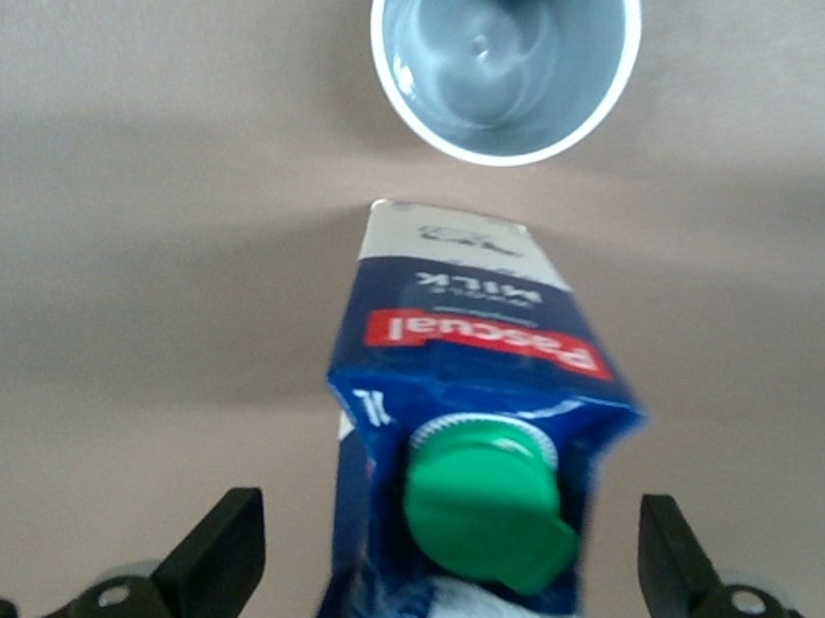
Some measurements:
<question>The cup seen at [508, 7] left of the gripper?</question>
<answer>No.</answer>
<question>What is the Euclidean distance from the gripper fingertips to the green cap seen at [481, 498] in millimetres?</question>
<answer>Around 38 millimetres.</answer>
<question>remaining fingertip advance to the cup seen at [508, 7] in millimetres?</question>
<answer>Around 131 millimetres.</answer>
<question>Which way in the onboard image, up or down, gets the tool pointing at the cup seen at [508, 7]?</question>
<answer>Up.</answer>
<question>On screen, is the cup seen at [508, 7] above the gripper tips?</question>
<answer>Yes.</answer>
